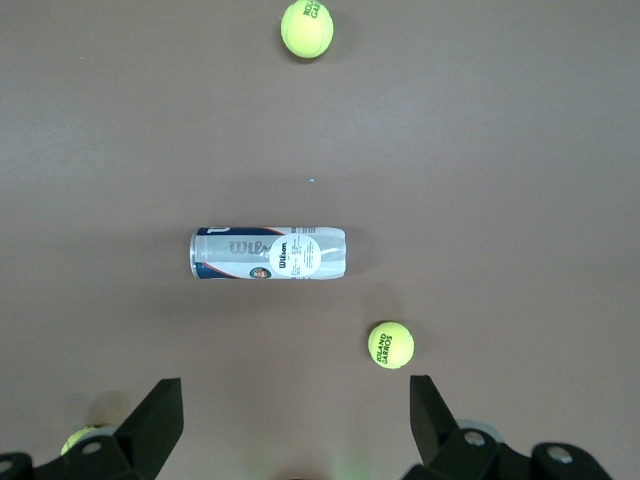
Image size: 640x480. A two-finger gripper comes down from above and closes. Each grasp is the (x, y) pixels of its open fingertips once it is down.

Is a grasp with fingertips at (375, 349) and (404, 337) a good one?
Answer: No

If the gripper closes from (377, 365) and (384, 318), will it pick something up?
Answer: Yes

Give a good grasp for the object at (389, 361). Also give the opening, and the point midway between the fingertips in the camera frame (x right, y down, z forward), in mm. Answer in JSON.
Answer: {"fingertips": [[363, 353], [416, 333]], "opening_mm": 86, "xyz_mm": [102, 154, 584]}

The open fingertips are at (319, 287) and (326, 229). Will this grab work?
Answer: No

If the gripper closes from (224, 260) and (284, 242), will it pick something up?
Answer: No

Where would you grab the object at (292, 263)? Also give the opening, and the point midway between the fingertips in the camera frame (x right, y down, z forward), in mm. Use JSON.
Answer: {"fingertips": [[270, 220], [270, 281]], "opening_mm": 89, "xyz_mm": [-74, 14, 552]}

